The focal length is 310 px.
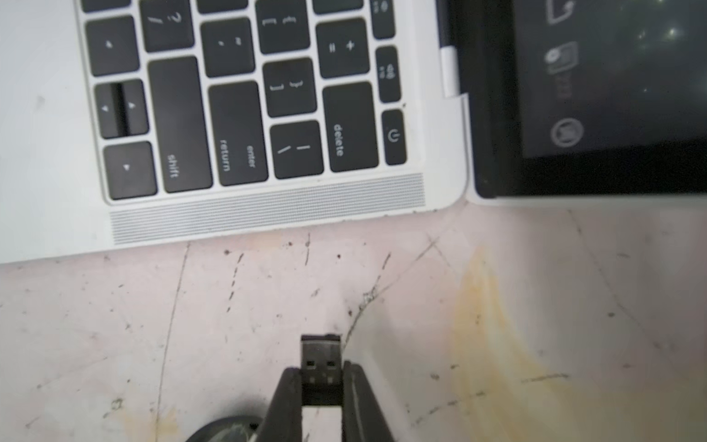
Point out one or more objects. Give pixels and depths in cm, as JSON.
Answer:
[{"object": "wireless mouse receiver", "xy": [320, 356], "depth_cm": 9.3}]

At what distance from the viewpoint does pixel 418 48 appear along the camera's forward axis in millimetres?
101

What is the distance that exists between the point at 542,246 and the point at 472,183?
39 mm

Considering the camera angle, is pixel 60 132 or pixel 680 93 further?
pixel 60 132

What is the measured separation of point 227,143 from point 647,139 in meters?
0.107

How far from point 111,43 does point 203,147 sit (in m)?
0.043

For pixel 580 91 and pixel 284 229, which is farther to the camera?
pixel 284 229

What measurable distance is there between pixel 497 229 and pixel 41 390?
0.181 meters

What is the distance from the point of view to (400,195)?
0.105 m

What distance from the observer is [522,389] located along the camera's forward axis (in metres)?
0.128

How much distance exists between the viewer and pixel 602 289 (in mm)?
127

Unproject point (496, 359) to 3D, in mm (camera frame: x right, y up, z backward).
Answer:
(53, -48, -126)

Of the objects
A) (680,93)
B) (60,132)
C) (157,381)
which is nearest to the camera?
(680,93)

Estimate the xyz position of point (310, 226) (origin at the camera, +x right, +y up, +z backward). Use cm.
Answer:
(-1.6, -0.2, -11.2)

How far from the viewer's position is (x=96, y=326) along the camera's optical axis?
0.106m

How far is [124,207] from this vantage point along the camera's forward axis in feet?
0.310

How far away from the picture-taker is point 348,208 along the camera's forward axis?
0.103 meters

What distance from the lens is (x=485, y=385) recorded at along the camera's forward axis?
126 mm
